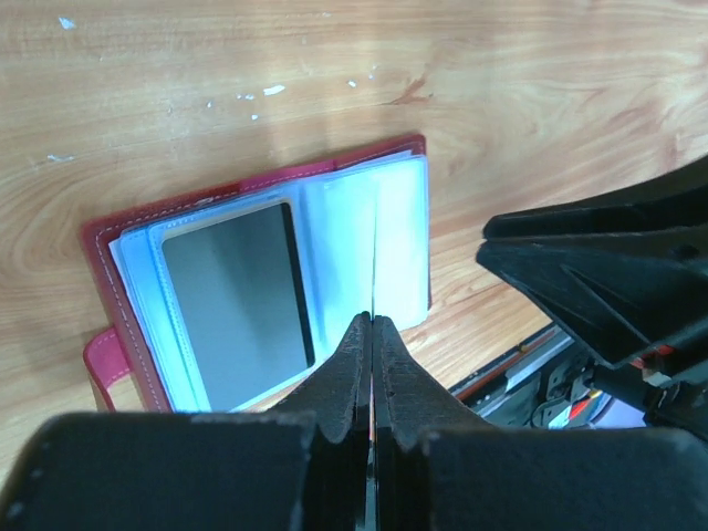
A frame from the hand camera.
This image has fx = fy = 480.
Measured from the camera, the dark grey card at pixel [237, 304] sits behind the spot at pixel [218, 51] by 1.0 inches.
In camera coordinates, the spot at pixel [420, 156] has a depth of 9.1 inches.
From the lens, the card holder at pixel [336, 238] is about 8.7 inches away.
